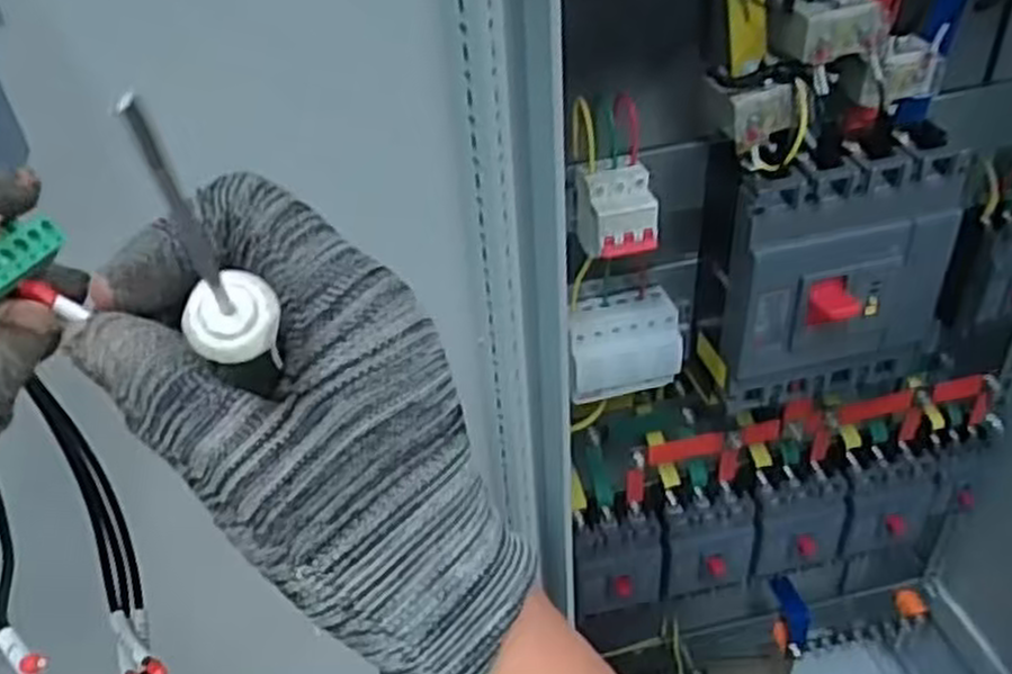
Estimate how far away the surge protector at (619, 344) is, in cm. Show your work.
Opposite edges: (626, 291), (626, 394)
Actual size ≈ 10.4 cm
Size in pixels = 394 − 291 = 103 px
Focal length ≈ 890 px
Distance from the camera = focal length × actual size ÷ size in pixels = 890 × 10.4 ÷ 103 = 89.9 cm
